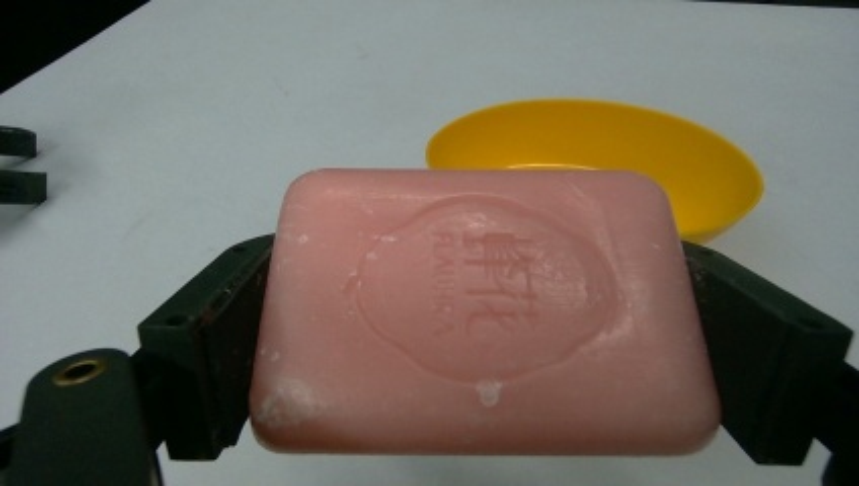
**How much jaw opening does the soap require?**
The real-world width of the soap is close to 4.9 cm.

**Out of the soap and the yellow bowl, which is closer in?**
In the comparison between the soap and the yellow bowl, the closer to the camera is the soap.

